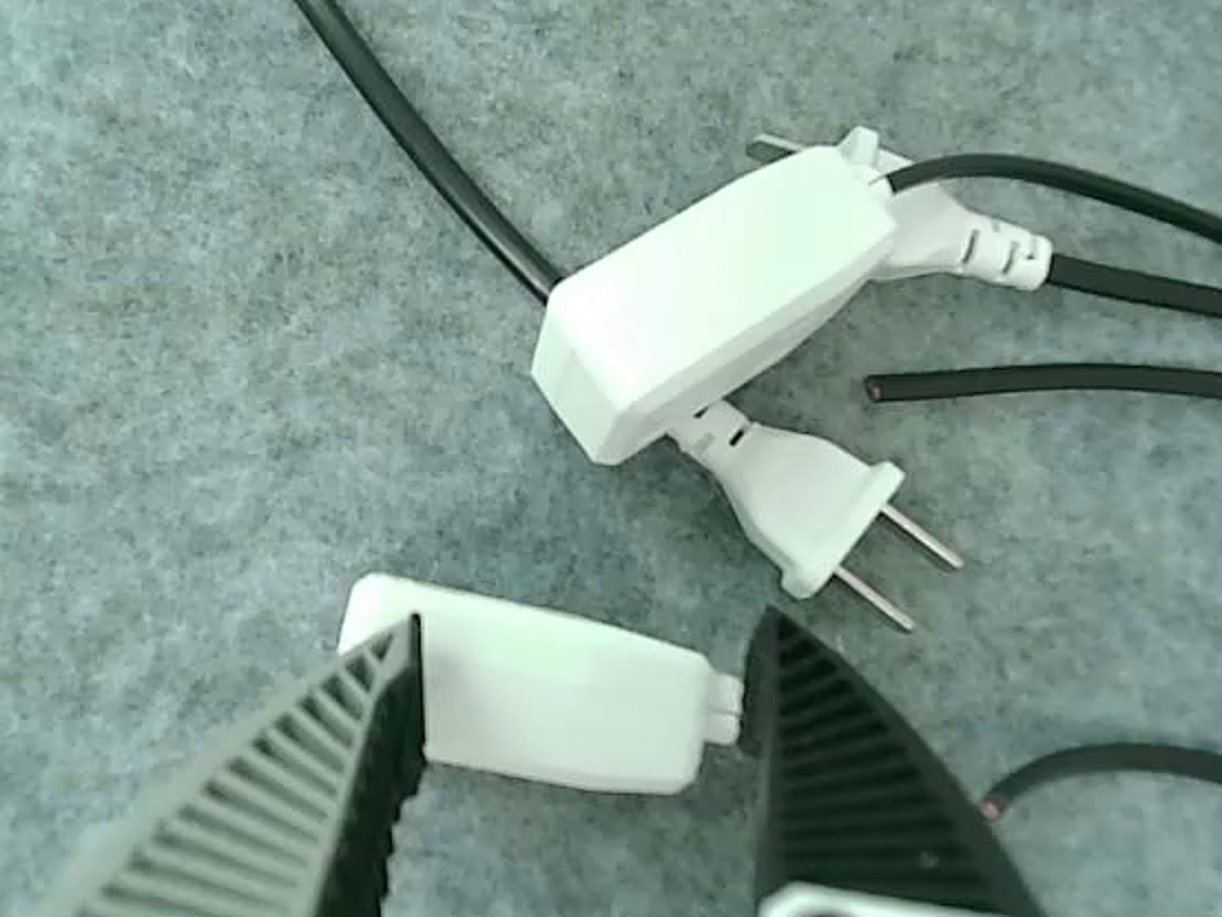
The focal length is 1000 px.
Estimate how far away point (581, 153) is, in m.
0.171
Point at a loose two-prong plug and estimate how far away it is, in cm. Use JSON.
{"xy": [820, 521], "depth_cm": 15.4}
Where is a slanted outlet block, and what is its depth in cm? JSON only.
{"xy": [709, 306], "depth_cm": 13.5}
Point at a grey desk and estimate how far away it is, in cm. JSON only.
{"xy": [91, 273], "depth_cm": 15.6}
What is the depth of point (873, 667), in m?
0.166
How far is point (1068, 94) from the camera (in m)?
0.187
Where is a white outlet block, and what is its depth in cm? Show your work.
Pixel: (543, 712)
Edge pixels: (518, 778), (554, 611)
Span in the image = √((554 − 518)² + (778 − 611)²) = 171 px
Physical span ≈ 2.2 cm
Depth = focal length × physical span ÷ span in the image = 1000 × 2.2 ÷ 171 = 12.9 cm
